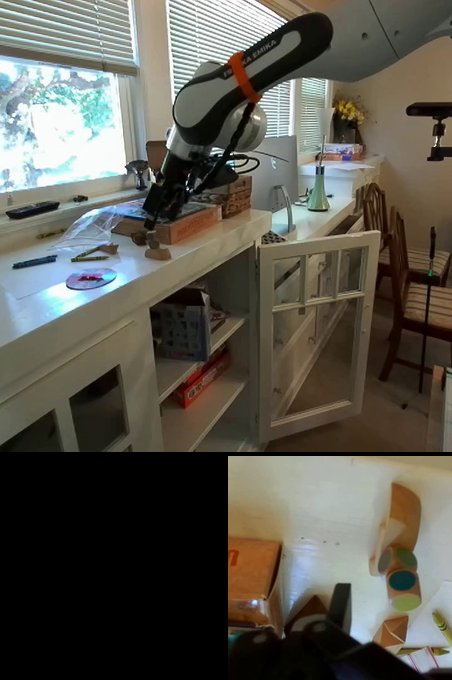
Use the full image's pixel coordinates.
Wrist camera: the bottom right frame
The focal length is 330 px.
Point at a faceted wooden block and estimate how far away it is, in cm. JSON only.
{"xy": [392, 632], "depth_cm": 30.2}
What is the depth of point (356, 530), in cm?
23.3
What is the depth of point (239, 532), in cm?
22.9
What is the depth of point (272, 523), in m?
0.225
